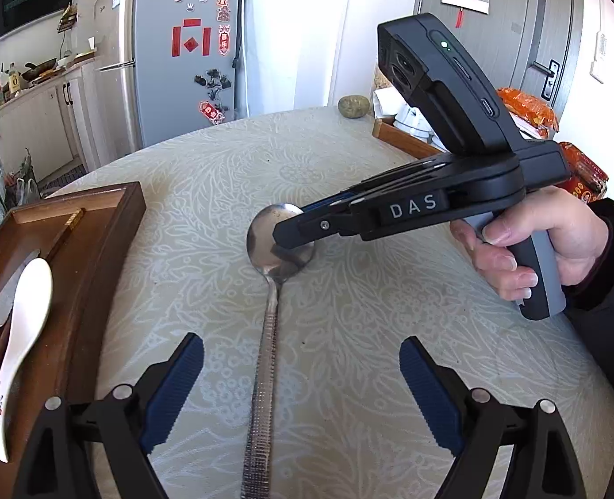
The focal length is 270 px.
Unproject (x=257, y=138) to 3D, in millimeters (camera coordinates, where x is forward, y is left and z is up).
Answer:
(330, 64, 145)

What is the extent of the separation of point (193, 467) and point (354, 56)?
1109 mm

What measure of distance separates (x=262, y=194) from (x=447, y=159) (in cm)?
15.6

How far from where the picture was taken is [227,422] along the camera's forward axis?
103 millimetres

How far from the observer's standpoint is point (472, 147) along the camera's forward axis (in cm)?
10.8

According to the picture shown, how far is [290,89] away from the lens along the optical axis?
0.745 m

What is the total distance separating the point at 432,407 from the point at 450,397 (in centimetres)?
1.0

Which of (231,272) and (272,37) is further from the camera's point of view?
(272,37)

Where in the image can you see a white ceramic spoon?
(21, 337)

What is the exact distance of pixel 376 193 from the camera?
0.382 feet

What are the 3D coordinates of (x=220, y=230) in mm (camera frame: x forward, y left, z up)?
(195, 65, 15)

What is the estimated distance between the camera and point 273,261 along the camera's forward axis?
168mm

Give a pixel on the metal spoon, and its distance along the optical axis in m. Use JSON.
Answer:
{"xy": [269, 324], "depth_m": 0.145}

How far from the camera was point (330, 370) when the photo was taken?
0.129 metres

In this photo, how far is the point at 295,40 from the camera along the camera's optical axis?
24.71 inches

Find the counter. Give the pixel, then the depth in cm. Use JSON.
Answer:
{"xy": [390, 324], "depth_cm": 15.3}

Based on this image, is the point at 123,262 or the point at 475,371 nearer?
the point at 475,371

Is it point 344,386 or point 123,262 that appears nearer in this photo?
point 344,386

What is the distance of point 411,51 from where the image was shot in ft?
0.299

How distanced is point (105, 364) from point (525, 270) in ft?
0.826

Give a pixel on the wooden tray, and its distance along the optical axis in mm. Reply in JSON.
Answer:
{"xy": [94, 253], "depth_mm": 130}
